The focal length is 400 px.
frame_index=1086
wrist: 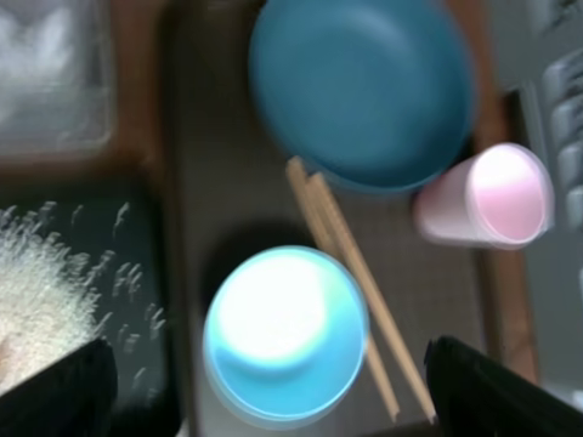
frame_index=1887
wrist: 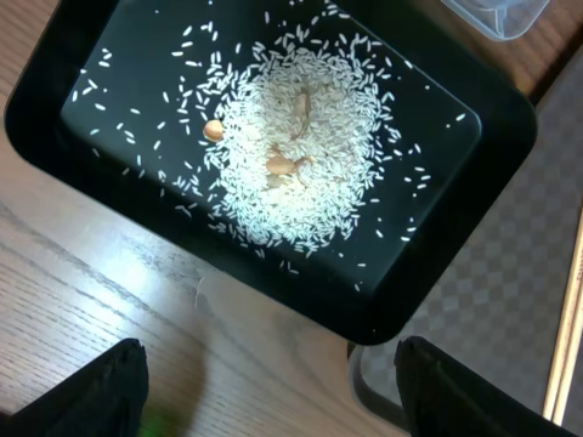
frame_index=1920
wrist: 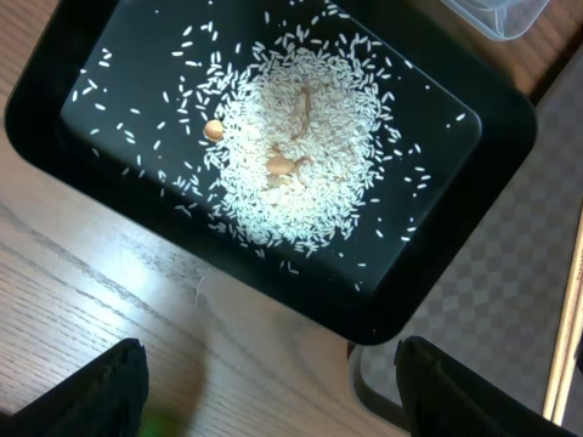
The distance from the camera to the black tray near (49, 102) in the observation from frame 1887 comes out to 22.6 cm.
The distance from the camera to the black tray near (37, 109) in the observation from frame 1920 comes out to 21.9 cm.
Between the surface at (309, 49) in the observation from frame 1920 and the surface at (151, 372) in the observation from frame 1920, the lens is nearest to the surface at (309, 49) in the observation from frame 1920.
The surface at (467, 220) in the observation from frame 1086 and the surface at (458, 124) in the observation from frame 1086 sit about 9.7 cm from each other.
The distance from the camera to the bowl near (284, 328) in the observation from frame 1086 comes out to 32.7 cm.
